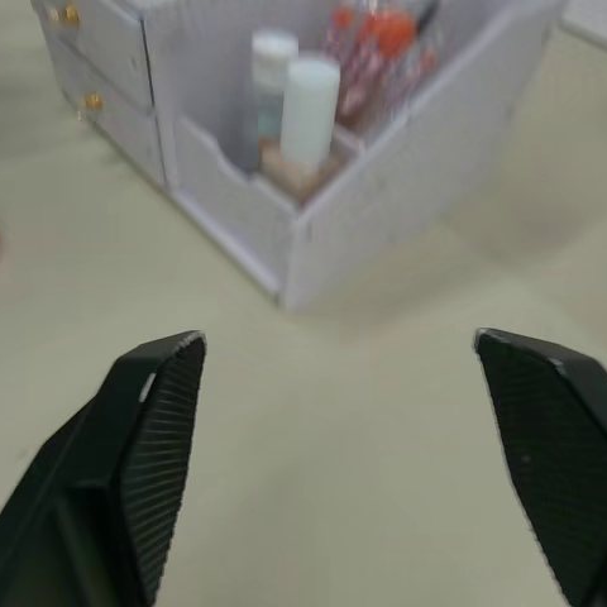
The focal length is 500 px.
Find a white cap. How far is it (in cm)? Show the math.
Position in the image: (275, 47)
Edges: (275, 29), (275, 90)
Size in pixels = 90 - 29 = 61 px
True size ~ 2.8 cm
Distance = focal length * true size / size in pixels = 500 * 2.8 / 61 = 23.0 cm
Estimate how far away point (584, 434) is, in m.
0.066
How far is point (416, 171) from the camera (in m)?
0.265
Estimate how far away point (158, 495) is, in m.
0.072
